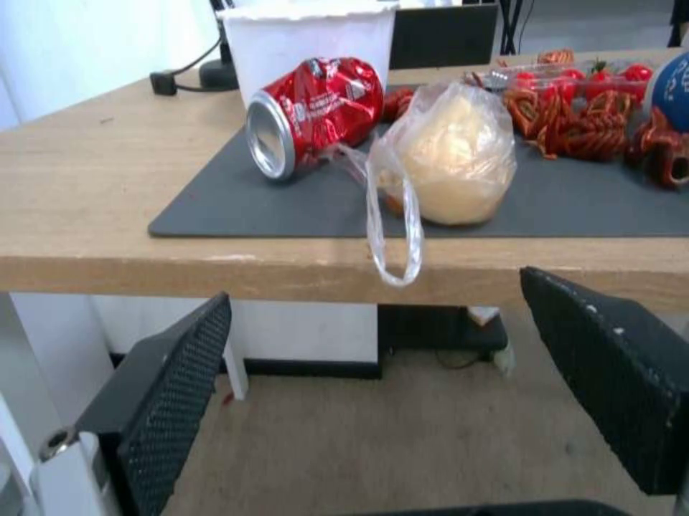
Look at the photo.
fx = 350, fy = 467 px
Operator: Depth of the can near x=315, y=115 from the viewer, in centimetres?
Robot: 29.3 cm
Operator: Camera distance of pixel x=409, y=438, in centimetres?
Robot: 100.8 cm
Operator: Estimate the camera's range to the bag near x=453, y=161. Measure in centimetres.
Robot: 20.1 cm
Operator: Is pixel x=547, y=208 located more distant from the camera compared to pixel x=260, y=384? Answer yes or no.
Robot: no
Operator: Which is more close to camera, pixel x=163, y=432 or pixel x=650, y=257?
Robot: pixel x=163, y=432
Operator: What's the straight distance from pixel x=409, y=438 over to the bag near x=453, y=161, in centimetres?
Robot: 92.5 cm
